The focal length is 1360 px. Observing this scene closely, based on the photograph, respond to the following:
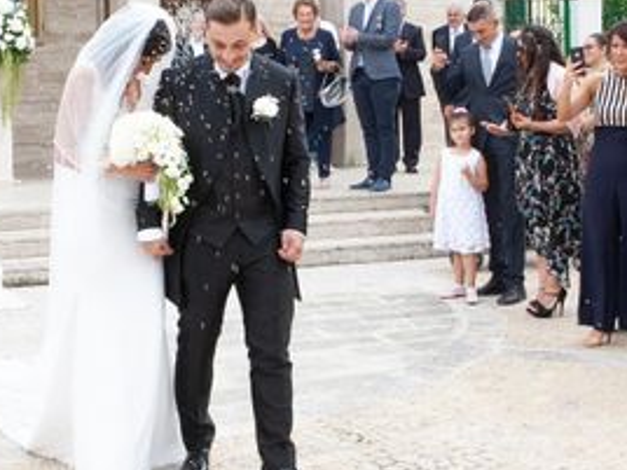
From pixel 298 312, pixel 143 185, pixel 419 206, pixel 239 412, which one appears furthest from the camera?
pixel 419 206

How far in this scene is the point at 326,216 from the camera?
12.9 m

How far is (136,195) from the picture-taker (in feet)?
19.0

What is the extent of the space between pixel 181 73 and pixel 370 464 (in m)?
1.96

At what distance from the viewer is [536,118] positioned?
9.57 m

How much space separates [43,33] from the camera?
1742 centimetres

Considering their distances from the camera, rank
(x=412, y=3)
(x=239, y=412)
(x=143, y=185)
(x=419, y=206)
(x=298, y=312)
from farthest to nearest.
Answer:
(x=412, y=3) > (x=419, y=206) > (x=298, y=312) > (x=239, y=412) > (x=143, y=185)

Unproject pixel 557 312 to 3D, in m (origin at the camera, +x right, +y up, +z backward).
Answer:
(1.74, -0.55, -9.81)

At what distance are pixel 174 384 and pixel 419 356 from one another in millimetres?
2664

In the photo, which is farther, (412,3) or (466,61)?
(412,3)

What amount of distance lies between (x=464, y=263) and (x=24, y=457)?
4.78m

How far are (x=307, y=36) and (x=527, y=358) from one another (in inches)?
255

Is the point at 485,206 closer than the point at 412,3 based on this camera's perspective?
Yes

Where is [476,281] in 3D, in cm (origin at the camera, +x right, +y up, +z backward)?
(129, -37, -1091)

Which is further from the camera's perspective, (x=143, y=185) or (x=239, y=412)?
(x=239, y=412)

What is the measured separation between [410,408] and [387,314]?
2645 mm

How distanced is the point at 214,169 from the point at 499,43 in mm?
5303

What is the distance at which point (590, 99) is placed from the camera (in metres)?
8.80

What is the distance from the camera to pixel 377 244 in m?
12.5

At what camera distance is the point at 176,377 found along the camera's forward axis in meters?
5.91

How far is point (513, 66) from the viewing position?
33.8 ft

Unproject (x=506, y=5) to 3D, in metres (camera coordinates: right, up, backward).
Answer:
(4.57, 5.44, -32.31)

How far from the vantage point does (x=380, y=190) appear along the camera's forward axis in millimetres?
13565
